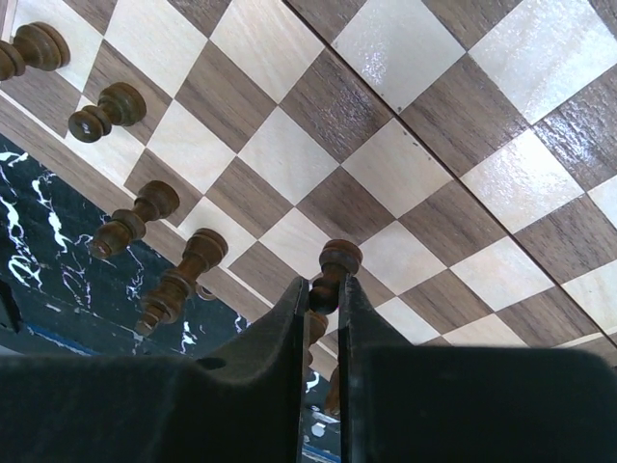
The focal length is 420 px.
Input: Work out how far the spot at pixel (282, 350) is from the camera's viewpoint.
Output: 8.1 centimeters.
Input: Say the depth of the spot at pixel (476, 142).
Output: 13.2 centimeters.
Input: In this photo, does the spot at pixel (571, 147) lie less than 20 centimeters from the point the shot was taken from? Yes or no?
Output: Yes.
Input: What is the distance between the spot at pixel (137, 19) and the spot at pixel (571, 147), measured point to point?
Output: 14.9 centimeters.
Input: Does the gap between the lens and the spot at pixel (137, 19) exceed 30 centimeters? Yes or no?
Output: No.
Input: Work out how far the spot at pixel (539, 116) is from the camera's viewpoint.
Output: 12.1 centimeters.
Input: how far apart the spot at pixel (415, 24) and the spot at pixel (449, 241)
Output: 7.9 centimeters.
